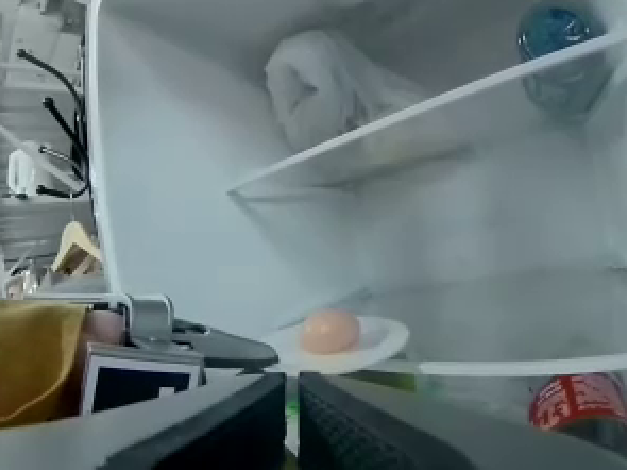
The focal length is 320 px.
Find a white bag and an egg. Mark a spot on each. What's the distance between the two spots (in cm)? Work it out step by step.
White bag: pixel (326, 90), depth ≈ 39.4 cm
Egg: pixel (332, 332), depth ≈ 28.4 cm
Offset in the image plane ≈ 27.2 cm
Depth offset = 39.4 - 28.4 = 11.0 cm
Straight-line distance = √(offset in the image plane² + depth offset²) = √(27.2² + 11.0²) = 29.3 cm
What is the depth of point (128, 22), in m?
0.315
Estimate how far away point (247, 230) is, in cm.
39.6
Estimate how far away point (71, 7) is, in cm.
133.2
